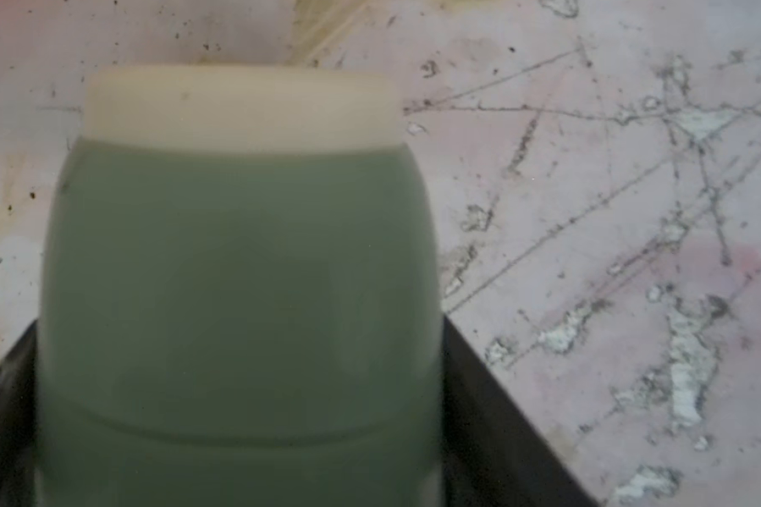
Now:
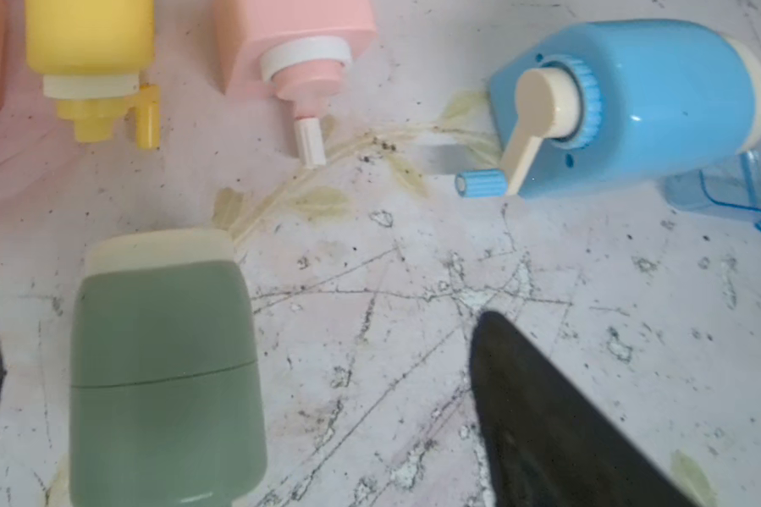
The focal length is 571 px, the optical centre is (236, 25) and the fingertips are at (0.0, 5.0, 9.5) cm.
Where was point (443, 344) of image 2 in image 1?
[639, 182]
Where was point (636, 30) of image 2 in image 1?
out of view
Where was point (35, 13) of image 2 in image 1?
out of view
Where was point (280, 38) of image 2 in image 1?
out of view
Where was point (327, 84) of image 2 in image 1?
out of view
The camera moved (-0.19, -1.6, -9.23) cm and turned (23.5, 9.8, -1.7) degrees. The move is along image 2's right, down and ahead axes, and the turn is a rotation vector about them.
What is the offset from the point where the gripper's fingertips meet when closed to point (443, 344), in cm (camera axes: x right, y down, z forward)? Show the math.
In image 1: (639, 182)
Lens distortion: small
Corrected for the turn = (639, 182) rotated by (-23.5, -9.8, 1.7) degrees = (567, 461)
Disparity in x = 567 - 443 = 124 px
Pixels from centre = 567 - 236 = 331 px
Depth = (focal length · move right - pixels from centre · move ahead) / disparity = (571 · (-0.19) - 331 · (-9.23)) / 124 = (-108.49 - (-3055.13)) / 124 = 2946.64 / 124 = 23.8 cm
Right of the camera ≈ 8.6 cm
Down from the camera ≈ 12.5 cm
From the fingertips = (right, down, depth) - fingertips = (8.6, 12.5, 23.8) - (0.0, 5.0, 9.5) = (8.6, 7.5, 14.3) cm
Would the fingertips close on that exact spot? no
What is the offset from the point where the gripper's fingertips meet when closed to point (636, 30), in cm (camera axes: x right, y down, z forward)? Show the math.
In image 1: out of view, so can't triangulate
Depth ≈ 21.5 cm
Right of the camera = (x - centre x) · depth / focal length = (636 - 236) · 21.5 / 571 = 15.1 cm
Down from the camera = (y - centre y) · depth / focal length = (30 - 25) · 21.5 / 571 = 0.2 cm
From the fingertips = (right, down, depth) - fingertips = (15.1, 0.2, 21.5) - (0.0, 5.0, 9.5) = (15.1, -4.8, 12.0) cm
Would the fingertips close on that exact spot? no
